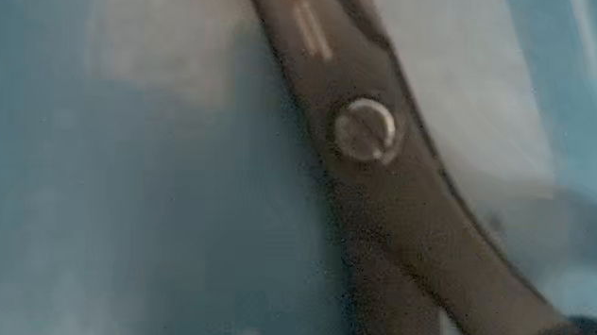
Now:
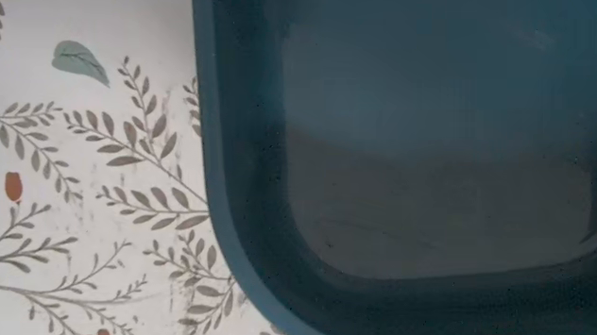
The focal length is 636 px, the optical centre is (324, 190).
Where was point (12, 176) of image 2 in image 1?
out of view
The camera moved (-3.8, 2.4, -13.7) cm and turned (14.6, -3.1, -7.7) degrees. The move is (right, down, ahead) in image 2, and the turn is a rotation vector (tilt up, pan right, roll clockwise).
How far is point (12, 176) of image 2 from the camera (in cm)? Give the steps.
Same point in image 1: out of view, so can't triangulate
Depth ≈ 22.8 cm
